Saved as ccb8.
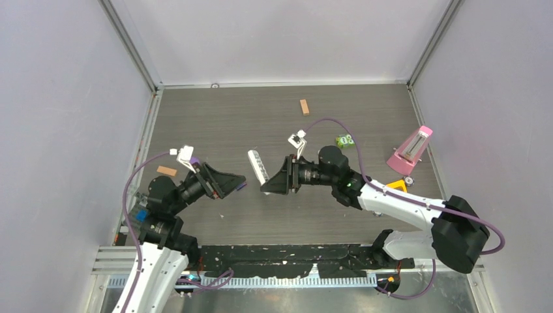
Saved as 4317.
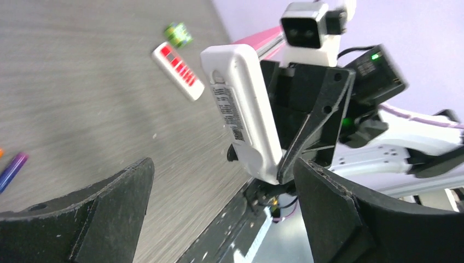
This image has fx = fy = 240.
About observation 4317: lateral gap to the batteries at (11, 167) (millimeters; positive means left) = 222
